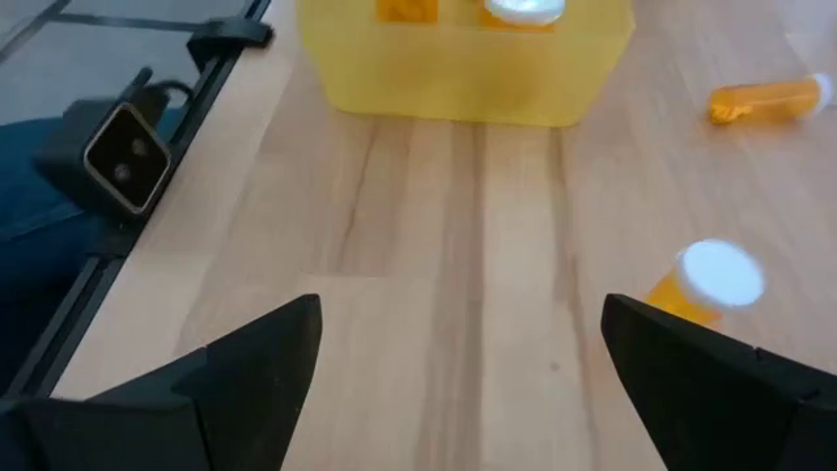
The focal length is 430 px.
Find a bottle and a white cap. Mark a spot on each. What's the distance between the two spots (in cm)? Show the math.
Bottle: at (789, 100), depth ≈ 26.5 cm
White cap: at (719, 272), depth ≈ 14.5 cm
Gap in the image plane ≈ 16.2 cm
Depth gap = 26.5 − 14.5 = 12.0 cm
Distance = √(gap in the image plane² + depth gap²) = √(16.2² + 12.0²) = 20.2 cm
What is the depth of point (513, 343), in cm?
19.3
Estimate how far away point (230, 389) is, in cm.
6.6
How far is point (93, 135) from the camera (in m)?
0.193
